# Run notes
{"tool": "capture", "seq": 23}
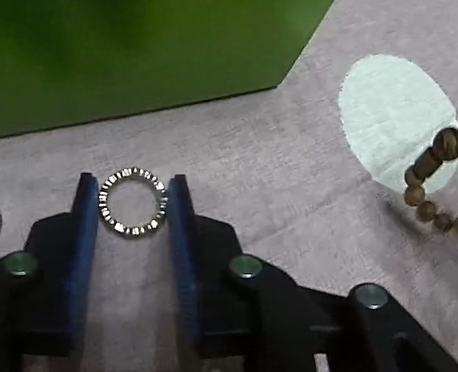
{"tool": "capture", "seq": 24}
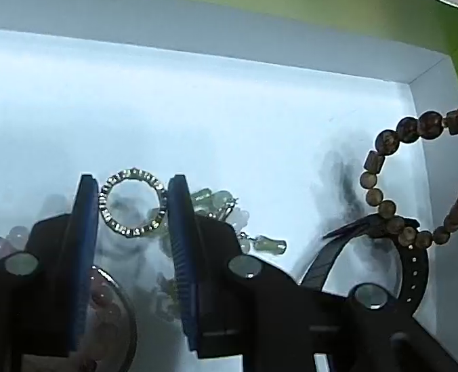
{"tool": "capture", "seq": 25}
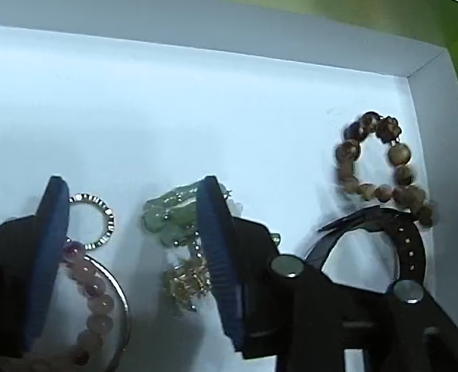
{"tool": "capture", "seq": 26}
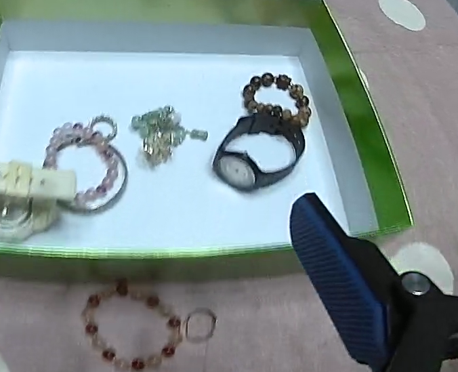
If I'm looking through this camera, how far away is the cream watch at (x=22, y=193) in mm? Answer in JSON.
{"answer_mm": 209}
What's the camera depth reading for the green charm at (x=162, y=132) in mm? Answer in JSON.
{"answer_mm": 302}
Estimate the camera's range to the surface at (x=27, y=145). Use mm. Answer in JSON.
{"answer_mm": 281}
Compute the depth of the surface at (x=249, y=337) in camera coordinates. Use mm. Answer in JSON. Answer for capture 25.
{"answer_mm": 78}
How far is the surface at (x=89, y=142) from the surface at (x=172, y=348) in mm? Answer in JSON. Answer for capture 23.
{"answer_mm": 73}
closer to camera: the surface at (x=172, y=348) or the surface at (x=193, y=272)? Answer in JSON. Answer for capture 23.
{"answer": "surface at (x=193, y=272)"}
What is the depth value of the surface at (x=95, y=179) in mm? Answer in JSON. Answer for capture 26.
{"answer_mm": 283}
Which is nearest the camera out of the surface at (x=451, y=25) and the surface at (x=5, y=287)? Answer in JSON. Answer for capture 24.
{"answer": "surface at (x=5, y=287)"}
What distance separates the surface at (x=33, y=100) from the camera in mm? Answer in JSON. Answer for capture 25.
{"answer_mm": 151}
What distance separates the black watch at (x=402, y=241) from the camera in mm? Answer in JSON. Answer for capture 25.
{"answer_mm": 190}
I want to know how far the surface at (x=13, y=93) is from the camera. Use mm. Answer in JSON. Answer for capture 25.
{"answer_mm": 148}
